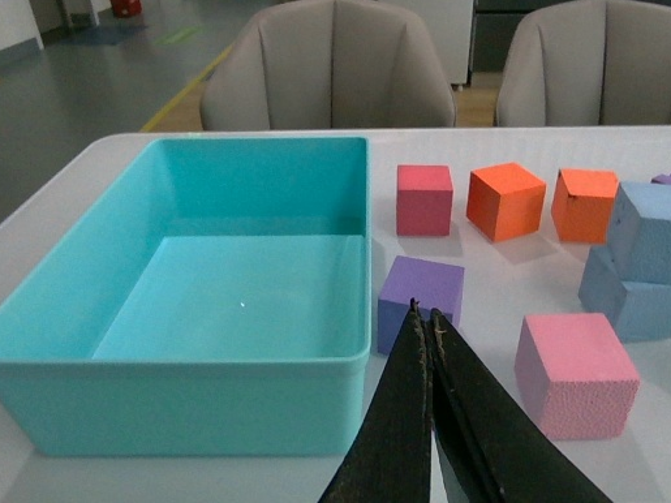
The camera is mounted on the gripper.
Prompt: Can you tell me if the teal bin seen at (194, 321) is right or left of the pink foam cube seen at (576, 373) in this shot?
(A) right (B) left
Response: (B) left

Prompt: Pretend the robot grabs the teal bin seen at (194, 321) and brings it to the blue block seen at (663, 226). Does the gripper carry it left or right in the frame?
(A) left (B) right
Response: (B) right

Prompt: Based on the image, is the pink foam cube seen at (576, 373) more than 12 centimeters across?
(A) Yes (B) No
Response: (B) No

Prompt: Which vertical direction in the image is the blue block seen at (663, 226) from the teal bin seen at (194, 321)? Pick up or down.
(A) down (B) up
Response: (B) up

